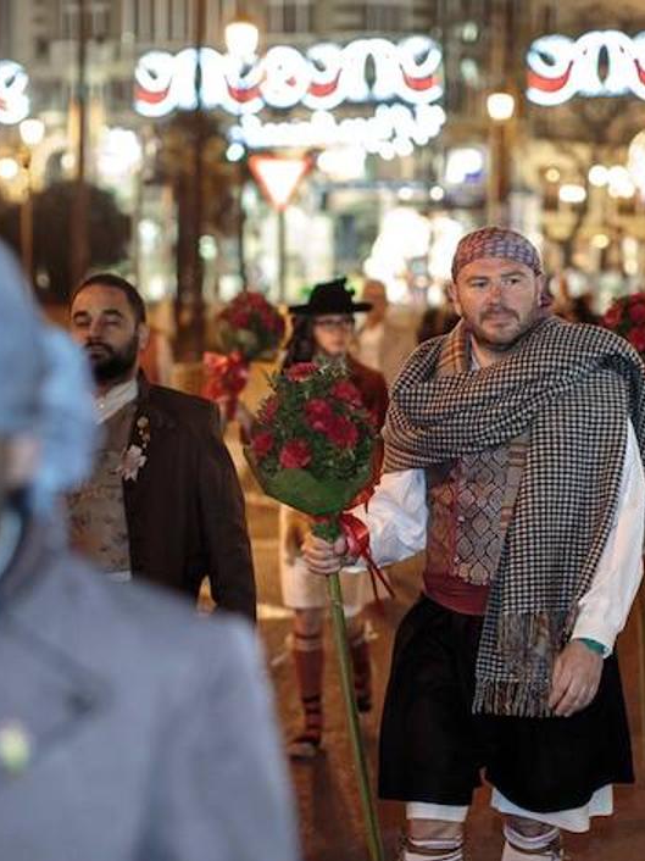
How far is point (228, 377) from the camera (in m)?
12.21
